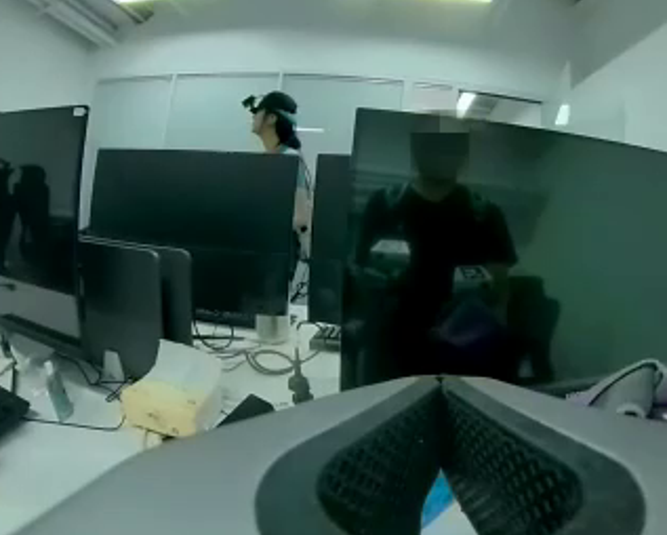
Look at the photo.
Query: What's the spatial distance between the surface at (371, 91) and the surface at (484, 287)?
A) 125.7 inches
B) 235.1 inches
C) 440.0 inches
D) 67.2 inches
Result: A)
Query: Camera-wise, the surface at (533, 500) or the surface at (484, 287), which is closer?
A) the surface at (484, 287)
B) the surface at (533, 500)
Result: B)
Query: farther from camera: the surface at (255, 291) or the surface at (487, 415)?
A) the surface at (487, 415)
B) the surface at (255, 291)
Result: B)
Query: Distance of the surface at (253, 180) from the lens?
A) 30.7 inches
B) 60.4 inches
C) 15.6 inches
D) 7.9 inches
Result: A)
